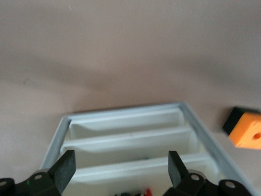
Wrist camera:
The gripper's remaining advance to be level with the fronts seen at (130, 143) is 14 centimeters.
